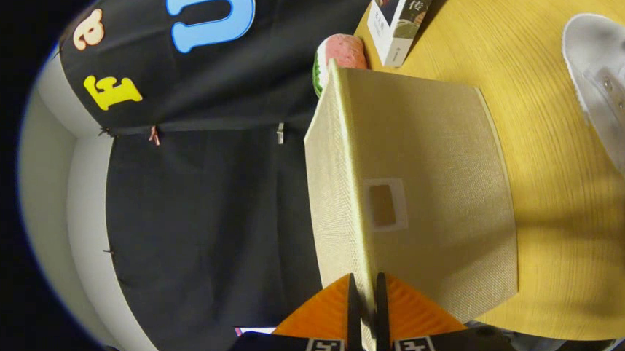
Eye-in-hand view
(1) I'd like to know the distance between the point at 358,177 and the point at 427,242. Answer in centimeters.
Solution: 7.5 centimetres
(2) Along the viewing direction, how far away is the point at 448,271 in centimeters?
Solution: 14.7 centimetres
(3) From where the camera sits, does the point at 350,129 lie nearer than the point at 245,186? (Y/N)
Solution: Y
(4) I'd like the distance from the camera to the point at 358,177. Answer in centimeters.
Solution: 14.7 centimetres
(5) How far does the camera sit from the point at 427,242 in centimeters?
Solution: 14.9 centimetres
